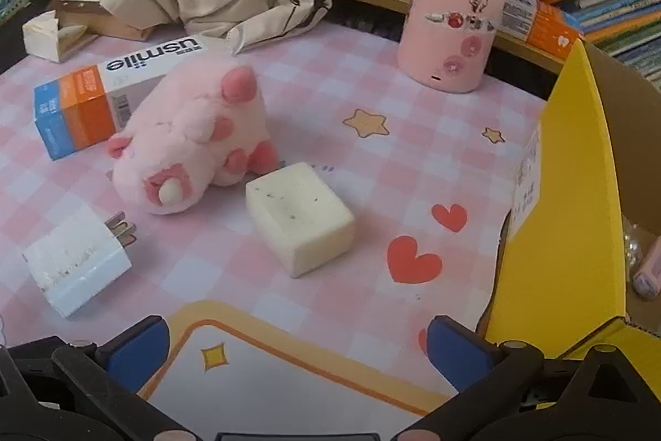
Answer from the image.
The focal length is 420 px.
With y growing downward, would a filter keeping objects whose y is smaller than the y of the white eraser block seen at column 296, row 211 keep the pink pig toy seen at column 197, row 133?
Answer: Yes
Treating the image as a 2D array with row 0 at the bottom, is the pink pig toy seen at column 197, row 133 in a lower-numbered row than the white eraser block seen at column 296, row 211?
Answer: No
